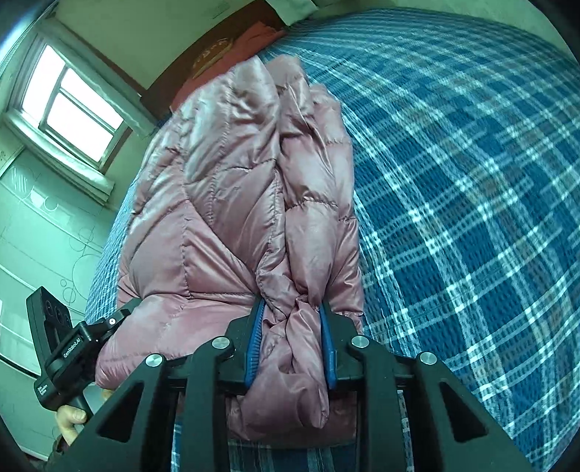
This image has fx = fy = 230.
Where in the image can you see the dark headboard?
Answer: (215,58)
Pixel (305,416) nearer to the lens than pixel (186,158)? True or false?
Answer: True.
